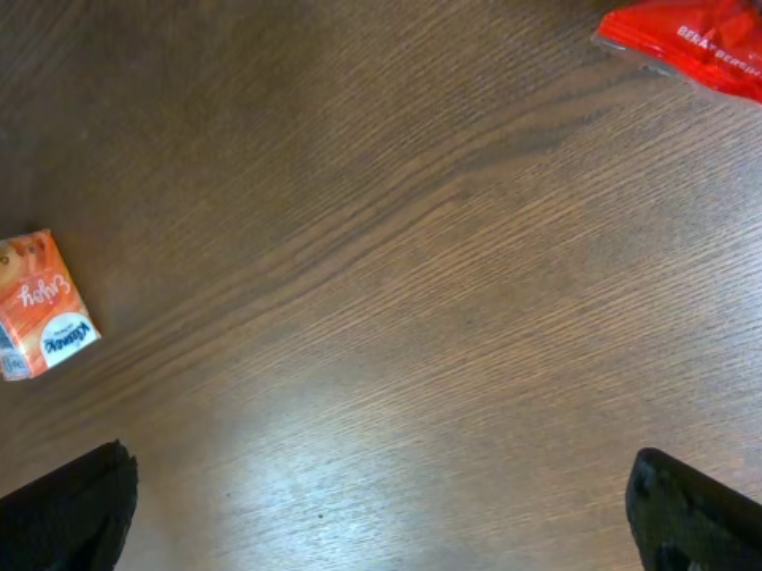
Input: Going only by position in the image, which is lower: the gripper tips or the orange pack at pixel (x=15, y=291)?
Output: the gripper tips
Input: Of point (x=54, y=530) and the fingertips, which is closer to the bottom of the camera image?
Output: point (x=54, y=530)
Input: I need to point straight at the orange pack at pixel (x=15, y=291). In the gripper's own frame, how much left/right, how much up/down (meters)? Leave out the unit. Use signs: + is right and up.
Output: -0.203, -0.050
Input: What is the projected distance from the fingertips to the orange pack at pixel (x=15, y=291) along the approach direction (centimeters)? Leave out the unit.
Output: 18.2
